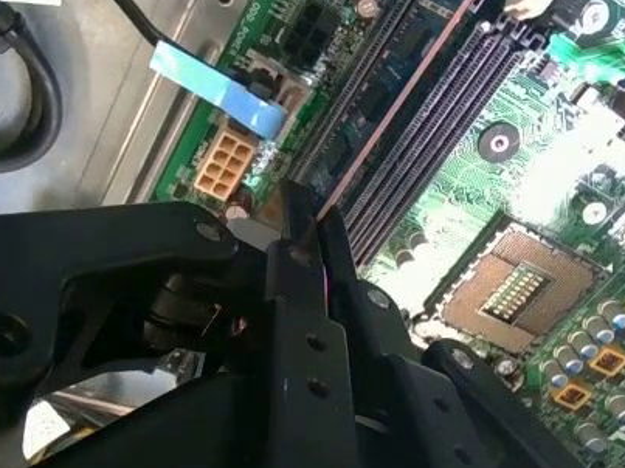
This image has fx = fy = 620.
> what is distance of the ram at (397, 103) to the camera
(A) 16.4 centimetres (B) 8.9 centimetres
A
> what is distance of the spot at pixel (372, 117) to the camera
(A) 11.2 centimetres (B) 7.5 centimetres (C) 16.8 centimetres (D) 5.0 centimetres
C
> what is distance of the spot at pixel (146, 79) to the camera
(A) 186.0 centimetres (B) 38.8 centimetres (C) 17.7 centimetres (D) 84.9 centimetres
C
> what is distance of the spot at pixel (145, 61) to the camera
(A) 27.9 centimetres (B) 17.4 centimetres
B
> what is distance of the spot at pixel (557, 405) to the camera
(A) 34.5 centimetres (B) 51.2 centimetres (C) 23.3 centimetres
C
